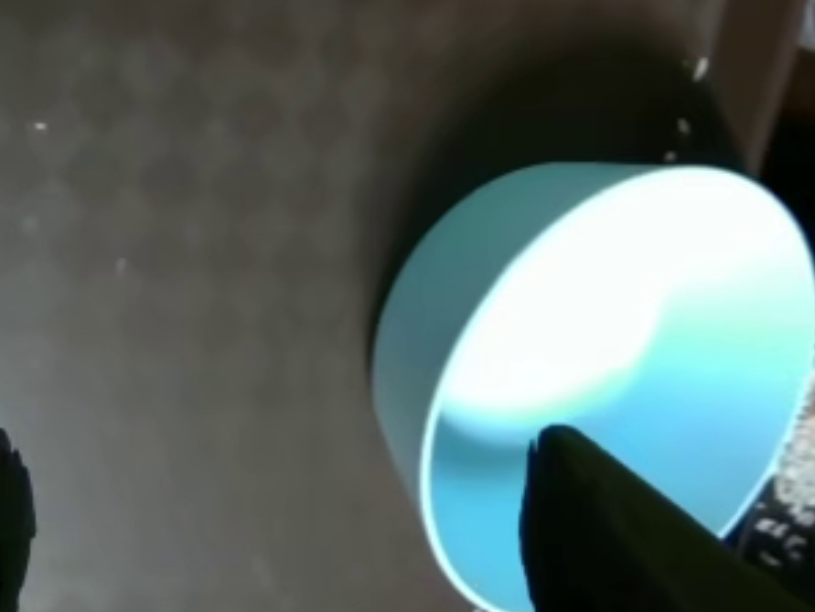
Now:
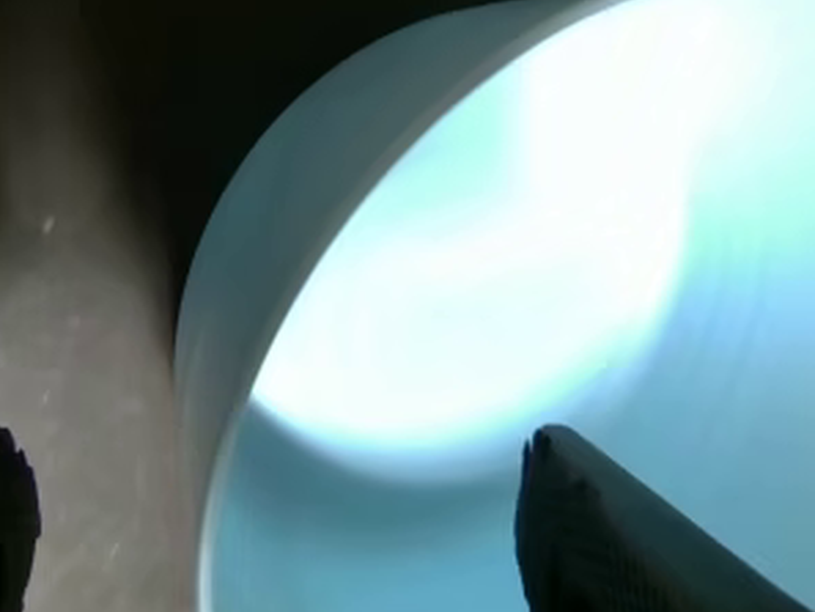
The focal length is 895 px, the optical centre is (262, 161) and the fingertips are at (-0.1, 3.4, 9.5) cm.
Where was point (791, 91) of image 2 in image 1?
[724, 239]
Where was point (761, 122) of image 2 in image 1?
[707, 255]
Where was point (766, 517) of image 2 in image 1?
[688, 482]
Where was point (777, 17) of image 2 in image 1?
[716, 201]
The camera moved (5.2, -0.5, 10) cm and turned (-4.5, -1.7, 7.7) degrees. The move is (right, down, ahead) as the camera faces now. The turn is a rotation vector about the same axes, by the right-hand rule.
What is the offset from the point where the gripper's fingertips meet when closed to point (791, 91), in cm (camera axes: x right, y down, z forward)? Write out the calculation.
Match in image 1: (724, 239)
Lens distortion: small, but the parallax is too slight for a reliable depth
Estimated depth ≈ 12.8 cm
Right of the camera = (x − centre x) × depth ÷ focal length = (791 − 262) × 12.8 ÷ 895 = 7.6 cm
Down from the camera = (y − centre y) × depth ÷ focal length = (91 − 161) × 12.8 ÷ 895 = -1.0 cm
Offset = (right, down, depth) − fingertips = (7.6, -1.0, 12.8) − (-0.1, 3.4, 9.5) = (7.7, -4.4, 3.3) cm
Between the fingers? no
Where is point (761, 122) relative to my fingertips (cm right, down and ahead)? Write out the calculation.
Match in image 1: (707, 255)
Lens distortion: small, but the parallax is too slight for a reliable depth
Estimated depth ≈ 13.7 cm
Right of the camera = (x − centre x) × depth ÷ focal length = (761 − 262) × 13.7 ÷ 895 = 7.6 cm
Down from the camera = (y − centre y) × depth ÷ focal length = (122 − 161) × 13.7 ÷ 895 = -0.6 cm
Offset = (right, down, depth) − fingertips = (7.6, -0.6, 13.7) − (-0.1, 3.4, 9.5) = (7.7, -4.0, 4.2) cm
Between the fingers? no
